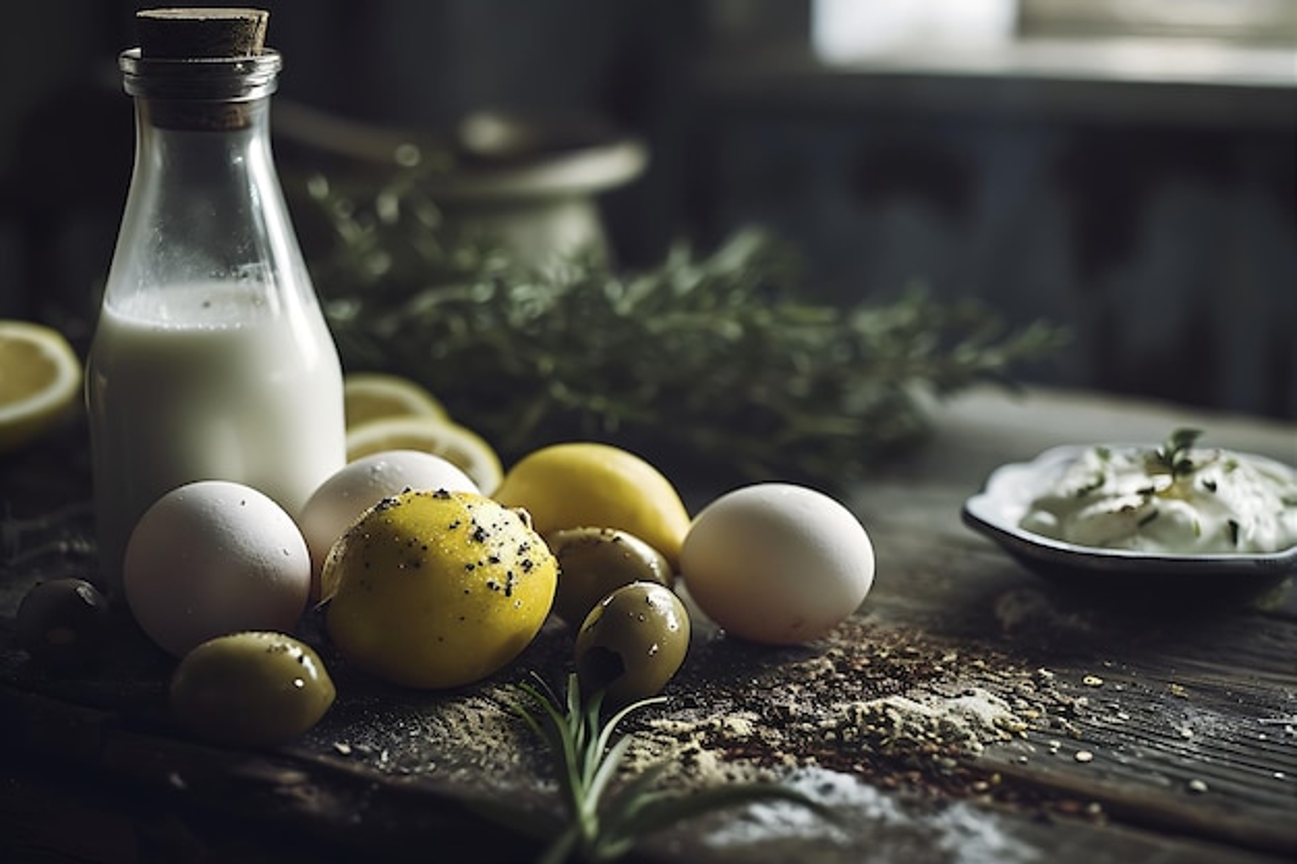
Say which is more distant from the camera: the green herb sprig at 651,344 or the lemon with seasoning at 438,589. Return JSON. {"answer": "green herb sprig"}
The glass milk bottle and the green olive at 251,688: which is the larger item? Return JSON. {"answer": "glass milk bottle"}
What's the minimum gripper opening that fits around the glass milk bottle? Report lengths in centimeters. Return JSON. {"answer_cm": 6.1}
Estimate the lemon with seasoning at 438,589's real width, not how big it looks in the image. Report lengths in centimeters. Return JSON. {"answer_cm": 6.3}
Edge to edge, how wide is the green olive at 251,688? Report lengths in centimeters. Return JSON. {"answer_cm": 2.9}
